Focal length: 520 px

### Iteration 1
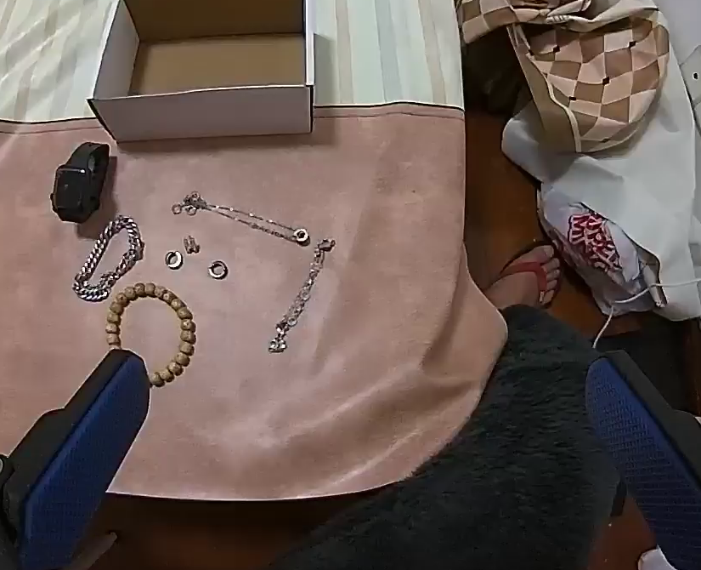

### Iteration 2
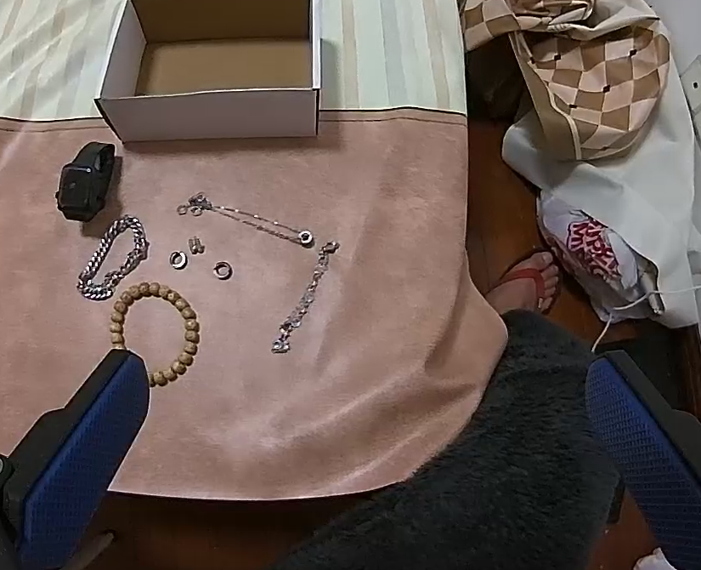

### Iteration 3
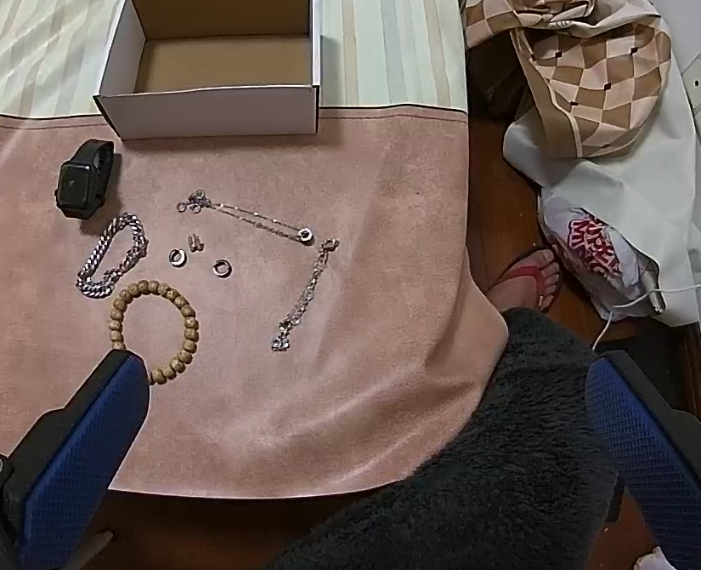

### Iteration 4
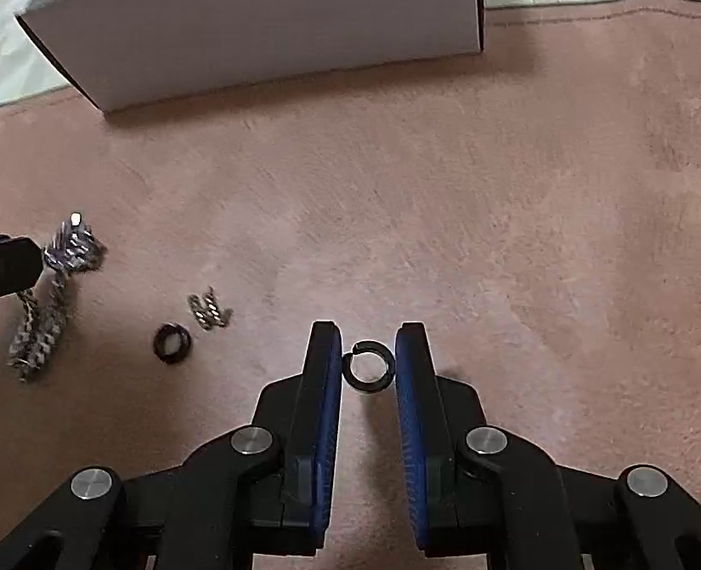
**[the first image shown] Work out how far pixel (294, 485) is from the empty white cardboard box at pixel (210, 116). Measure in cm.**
About 29.3 cm

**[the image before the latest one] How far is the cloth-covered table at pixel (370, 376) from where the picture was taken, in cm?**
About 38.5 cm


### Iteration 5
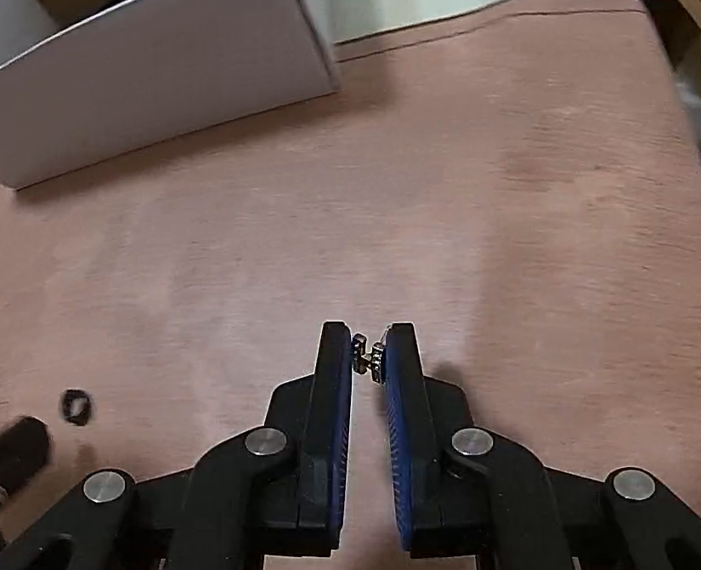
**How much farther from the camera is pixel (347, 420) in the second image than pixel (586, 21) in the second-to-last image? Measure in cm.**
19.6 cm

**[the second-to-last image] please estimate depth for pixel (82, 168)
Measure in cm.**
About 21.4 cm


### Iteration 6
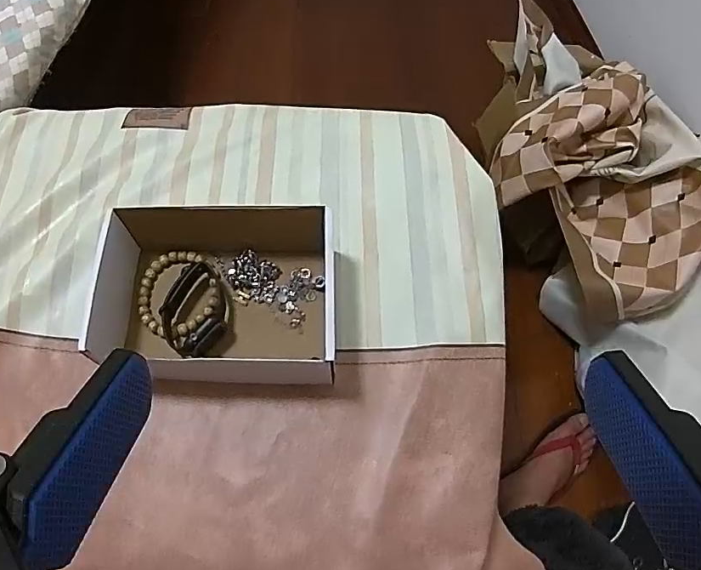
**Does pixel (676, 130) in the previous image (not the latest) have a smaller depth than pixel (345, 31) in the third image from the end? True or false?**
True

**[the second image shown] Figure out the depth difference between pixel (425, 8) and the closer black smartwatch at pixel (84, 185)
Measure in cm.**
About 11.4 cm

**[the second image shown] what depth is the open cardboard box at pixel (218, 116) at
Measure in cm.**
About 40.1 cm

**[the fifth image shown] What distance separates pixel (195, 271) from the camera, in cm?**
About 18.3 cm

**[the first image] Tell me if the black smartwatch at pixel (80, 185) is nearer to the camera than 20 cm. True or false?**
False

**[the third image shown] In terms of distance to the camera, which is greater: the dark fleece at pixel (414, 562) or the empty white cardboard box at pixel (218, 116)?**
The empty white cardboard box

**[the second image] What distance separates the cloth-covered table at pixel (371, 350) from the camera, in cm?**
About 39.6 cm

